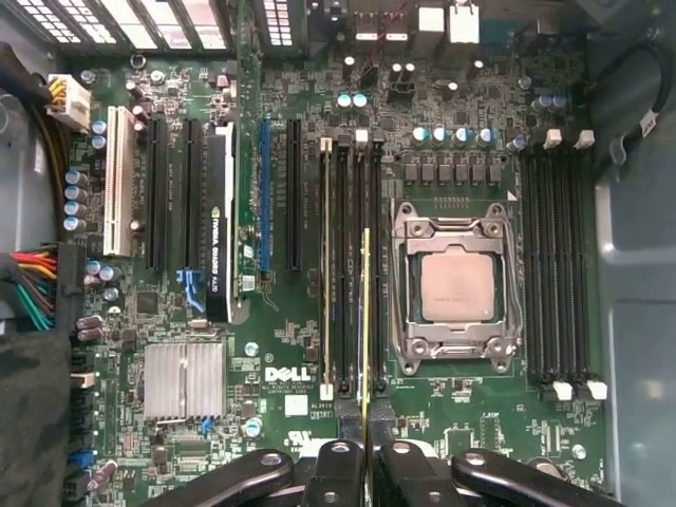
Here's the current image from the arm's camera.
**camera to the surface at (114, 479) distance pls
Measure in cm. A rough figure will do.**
roughly 24 cm

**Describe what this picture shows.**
A robot gripper holds a thin part above a green computer motherboard with memory slots, expansion slots, a processor and a heatsink inside a case.

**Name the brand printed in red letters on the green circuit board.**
The brand lettering on the board is white, not red, and it reads DELL.

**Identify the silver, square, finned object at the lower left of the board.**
A heatsink

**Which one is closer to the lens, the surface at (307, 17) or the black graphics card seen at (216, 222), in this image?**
the black graphics card seen at (216, 222)

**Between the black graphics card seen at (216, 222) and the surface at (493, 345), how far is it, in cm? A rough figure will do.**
roughly 17 cm

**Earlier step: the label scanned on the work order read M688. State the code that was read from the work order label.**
The work order label read M688.

